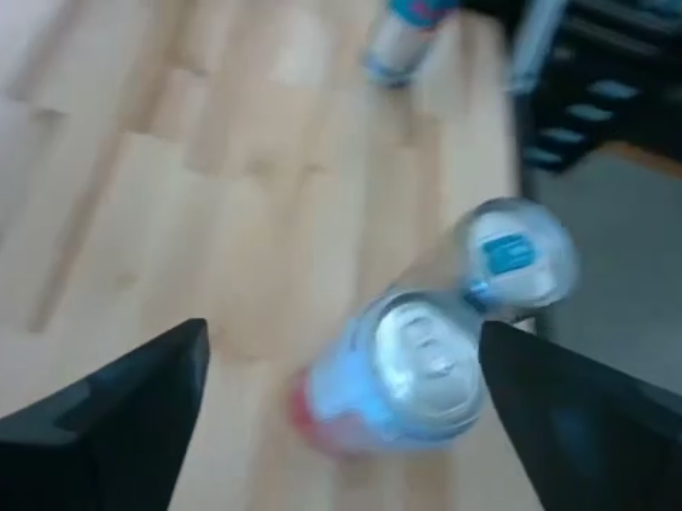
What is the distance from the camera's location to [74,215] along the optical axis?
282 millimetres

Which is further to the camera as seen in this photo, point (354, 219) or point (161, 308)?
point (354, 219)

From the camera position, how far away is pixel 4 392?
0.228 meters

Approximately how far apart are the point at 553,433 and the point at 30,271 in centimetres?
28.4

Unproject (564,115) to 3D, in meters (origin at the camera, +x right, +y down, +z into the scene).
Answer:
(0.290, -0.182, 0.624)

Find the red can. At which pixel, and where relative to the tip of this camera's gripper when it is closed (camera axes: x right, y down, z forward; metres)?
(392, 372), offset (0.018, 0.024, 0.066)

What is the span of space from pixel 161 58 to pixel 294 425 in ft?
0.975

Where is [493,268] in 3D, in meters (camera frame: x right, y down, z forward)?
(0.063, 0.006, 0.197)

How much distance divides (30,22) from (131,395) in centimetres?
39.5

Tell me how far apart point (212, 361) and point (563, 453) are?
0.734 feet

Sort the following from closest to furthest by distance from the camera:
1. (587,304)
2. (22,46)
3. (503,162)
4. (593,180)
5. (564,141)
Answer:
(22,46) < (503,162) < (564,141) < (587,304) < (593,180)

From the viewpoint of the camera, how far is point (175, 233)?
0.979 feet

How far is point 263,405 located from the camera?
26.9 cm

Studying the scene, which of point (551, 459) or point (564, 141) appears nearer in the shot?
point (551, 459)

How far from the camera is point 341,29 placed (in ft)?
1.447

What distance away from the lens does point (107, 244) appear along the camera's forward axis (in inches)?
11.03

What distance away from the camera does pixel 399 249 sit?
349mm

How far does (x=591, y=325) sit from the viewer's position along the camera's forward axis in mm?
1548
